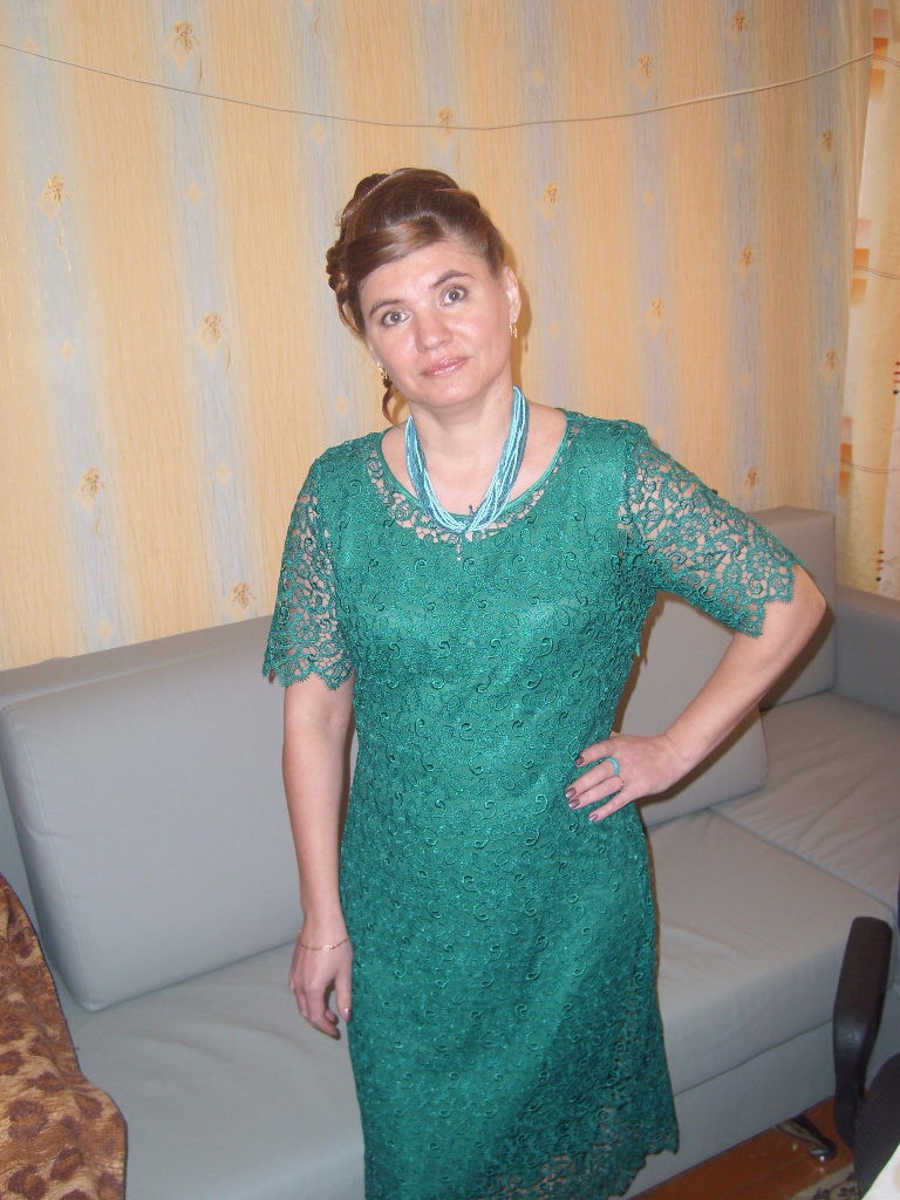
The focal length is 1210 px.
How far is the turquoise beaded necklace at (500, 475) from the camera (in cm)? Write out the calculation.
Opposite edges: (518, 388), (442, 527)
Physical size ≈ 17.2 cm
Size in pixels = √((518 - 442)² + (527 - 388)²) = 158 px
Distance from the camera = focal length · physical size / size in pixels = 1210 · 17.2 / 158 = 131.7 cm
